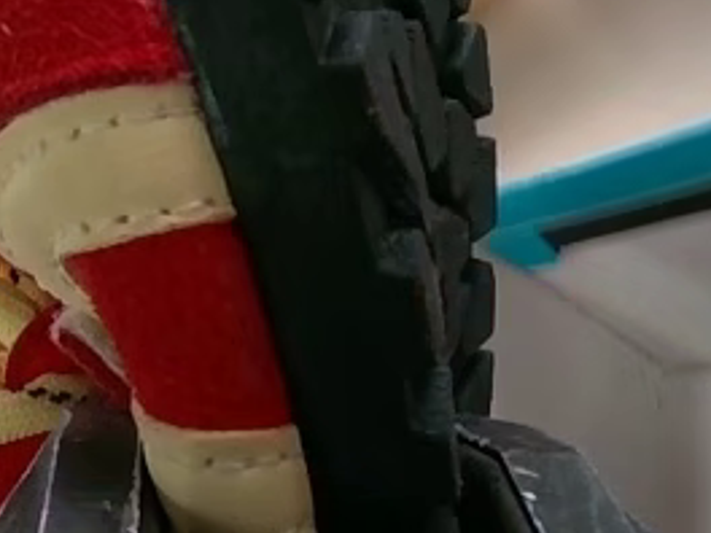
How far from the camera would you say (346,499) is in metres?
0.072

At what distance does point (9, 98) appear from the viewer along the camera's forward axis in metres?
0.066

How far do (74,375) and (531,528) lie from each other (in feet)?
0.133

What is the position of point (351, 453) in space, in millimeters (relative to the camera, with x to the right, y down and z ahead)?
(0, 13, 71)

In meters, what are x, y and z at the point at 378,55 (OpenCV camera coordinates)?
(0.001, -0.013, 0.070)

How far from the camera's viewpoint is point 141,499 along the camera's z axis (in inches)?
2.70

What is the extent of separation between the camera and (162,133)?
2.62 inches

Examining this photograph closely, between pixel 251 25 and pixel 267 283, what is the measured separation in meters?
0.016

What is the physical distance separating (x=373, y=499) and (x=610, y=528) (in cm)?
1.6

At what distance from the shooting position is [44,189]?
6.7 cm

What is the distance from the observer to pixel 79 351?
85 millimetres

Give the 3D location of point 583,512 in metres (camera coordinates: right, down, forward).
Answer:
(0.015, 0.017, 0.073)

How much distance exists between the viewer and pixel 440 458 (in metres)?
0.071

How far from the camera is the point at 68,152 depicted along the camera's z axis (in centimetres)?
6.7

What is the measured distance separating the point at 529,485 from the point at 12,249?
0.127ft

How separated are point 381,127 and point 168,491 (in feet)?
0.091

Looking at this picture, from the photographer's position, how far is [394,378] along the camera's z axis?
0.069 m
